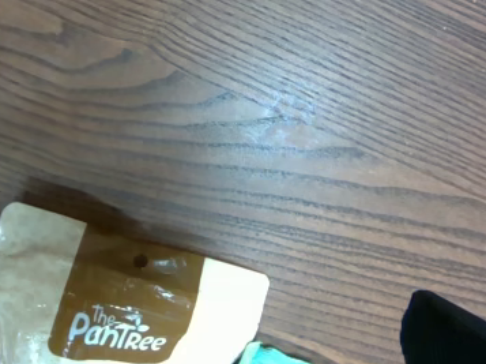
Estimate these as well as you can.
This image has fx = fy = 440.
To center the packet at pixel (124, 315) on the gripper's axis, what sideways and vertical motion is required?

3.2 centimeters to the left, 10.3 centimeters down

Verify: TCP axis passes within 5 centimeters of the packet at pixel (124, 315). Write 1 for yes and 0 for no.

0

